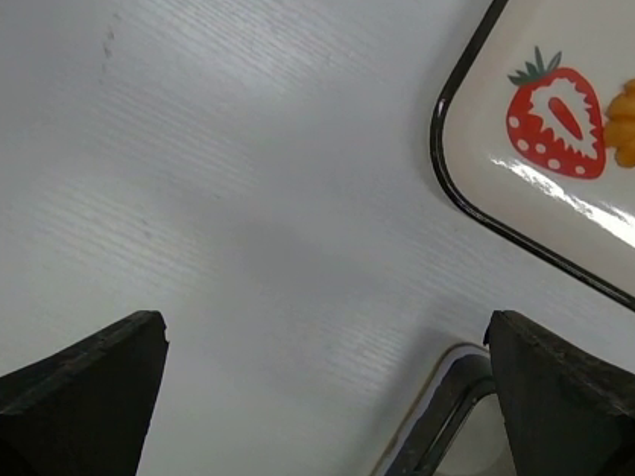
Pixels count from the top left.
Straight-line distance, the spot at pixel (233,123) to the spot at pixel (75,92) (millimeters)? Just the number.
72
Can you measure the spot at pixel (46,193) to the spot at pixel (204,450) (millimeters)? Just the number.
155
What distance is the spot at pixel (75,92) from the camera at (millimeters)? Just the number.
277
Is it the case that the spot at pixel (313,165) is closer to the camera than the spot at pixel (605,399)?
No.
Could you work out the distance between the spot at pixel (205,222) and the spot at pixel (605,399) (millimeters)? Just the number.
231
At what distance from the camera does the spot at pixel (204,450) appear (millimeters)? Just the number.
320
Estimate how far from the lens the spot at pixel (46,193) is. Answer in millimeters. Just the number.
287
